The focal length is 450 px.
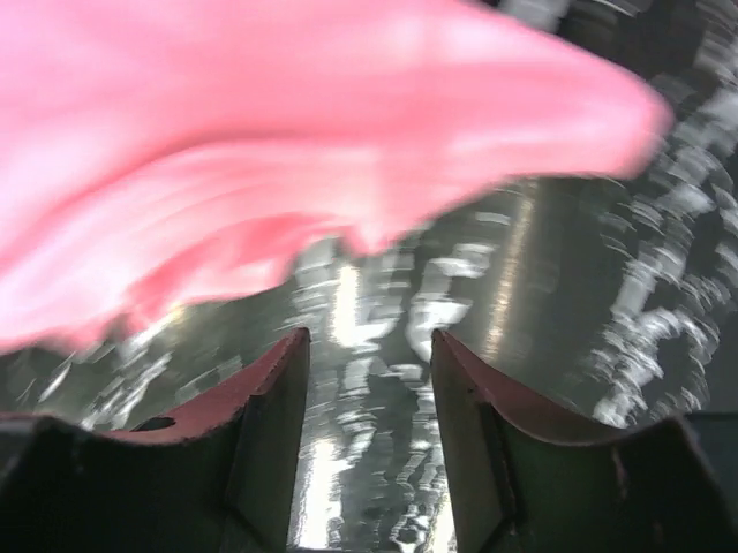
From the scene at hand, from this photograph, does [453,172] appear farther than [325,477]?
No

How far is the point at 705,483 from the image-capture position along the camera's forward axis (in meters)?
0.03

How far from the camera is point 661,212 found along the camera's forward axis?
253 millimetres

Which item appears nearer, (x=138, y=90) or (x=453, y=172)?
(x=138, y=90)

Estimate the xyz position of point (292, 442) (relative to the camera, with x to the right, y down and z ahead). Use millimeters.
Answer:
(-21, 43, 119)

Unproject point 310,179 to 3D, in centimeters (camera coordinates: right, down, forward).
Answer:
(-3.0, -4.8, 21.4)

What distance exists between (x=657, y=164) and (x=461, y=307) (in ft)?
0.43

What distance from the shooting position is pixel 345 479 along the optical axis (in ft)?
1.00

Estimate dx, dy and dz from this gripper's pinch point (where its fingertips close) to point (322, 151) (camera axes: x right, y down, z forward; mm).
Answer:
(-22, -79, 58)

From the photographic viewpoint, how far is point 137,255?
20.7cm

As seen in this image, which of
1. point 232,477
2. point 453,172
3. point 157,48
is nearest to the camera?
point 232,477

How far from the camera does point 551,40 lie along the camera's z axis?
0.20 m

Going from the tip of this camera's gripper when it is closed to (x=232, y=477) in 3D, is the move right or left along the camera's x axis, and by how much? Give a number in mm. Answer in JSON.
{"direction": "left", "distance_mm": 20}

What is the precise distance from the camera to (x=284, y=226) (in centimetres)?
22.5

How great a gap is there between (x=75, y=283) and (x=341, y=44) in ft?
0.52

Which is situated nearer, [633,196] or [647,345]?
[633,196]

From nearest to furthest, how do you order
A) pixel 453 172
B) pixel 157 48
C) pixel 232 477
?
pixel 232 477 → pixel 157 48 → pixel 453 172

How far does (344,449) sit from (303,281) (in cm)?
12.0

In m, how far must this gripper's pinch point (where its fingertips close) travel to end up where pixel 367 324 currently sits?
0.12

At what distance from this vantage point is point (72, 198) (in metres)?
0.19

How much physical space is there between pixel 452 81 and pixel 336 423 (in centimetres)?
20.9

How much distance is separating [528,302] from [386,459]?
0.457 feet

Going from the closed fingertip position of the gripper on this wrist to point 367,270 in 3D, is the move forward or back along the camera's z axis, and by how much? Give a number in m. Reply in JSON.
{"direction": "forward", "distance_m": 0.104}

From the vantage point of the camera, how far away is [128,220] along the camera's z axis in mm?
197

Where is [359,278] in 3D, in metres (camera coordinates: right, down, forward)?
(-0.008, -0.002, 0.254)

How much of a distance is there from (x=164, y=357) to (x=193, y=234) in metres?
0.09

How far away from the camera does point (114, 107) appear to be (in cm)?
18.6
